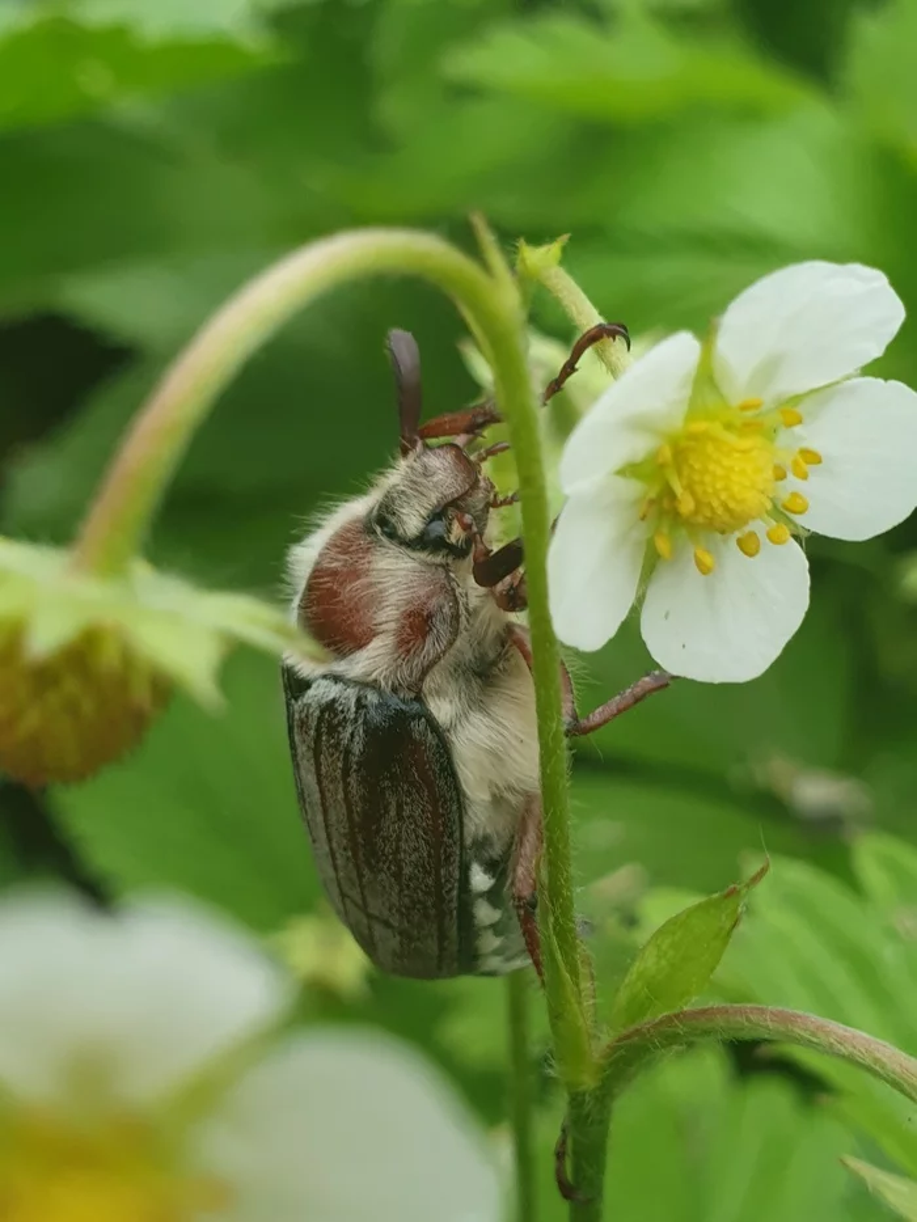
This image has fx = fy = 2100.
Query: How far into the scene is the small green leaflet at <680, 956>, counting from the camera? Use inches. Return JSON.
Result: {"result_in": 3.5}
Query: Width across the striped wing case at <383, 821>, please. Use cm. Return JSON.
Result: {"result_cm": 0.7}
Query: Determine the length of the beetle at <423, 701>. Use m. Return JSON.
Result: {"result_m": 0.031}
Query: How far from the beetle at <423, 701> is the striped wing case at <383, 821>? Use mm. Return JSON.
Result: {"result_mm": 6}
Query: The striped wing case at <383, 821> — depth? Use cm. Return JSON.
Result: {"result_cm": 10.1}
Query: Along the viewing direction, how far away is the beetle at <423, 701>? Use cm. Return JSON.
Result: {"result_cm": 10.2}
